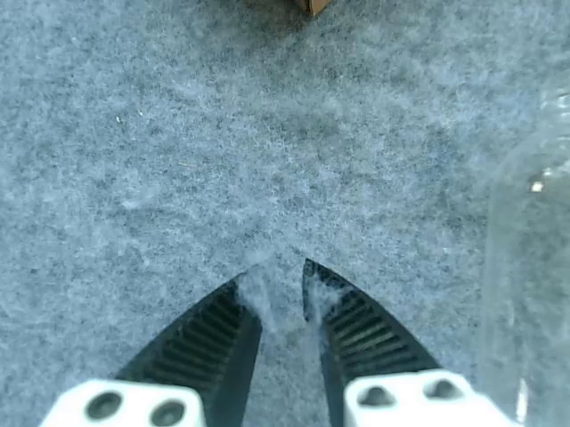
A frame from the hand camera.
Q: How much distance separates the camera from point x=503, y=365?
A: 12.3 cm
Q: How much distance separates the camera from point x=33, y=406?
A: 13.7 cm
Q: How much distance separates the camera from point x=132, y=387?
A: 7.5 cm
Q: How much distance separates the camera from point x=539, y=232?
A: 12.4 cm
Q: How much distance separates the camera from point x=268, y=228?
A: 13.3 cm
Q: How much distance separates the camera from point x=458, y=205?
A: 12.7 cm
